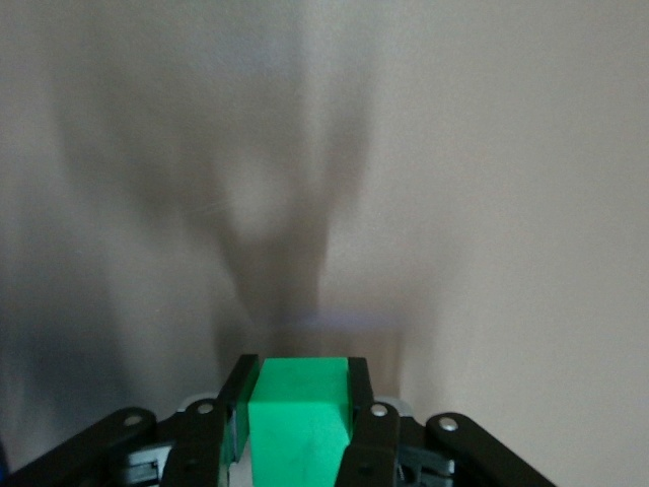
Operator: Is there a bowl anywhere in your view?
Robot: No, there isn't a bowl in view.
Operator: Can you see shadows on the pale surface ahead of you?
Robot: Yes, there are shadows.
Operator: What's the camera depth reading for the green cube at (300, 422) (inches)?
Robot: 5.5
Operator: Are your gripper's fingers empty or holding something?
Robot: Holding something
